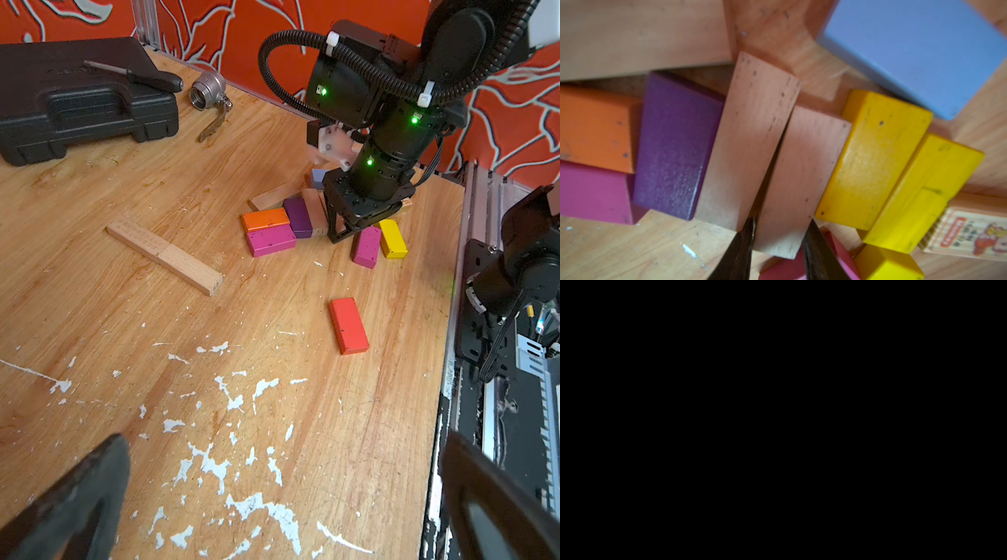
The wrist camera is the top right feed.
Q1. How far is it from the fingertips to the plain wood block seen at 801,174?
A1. 1.8 in

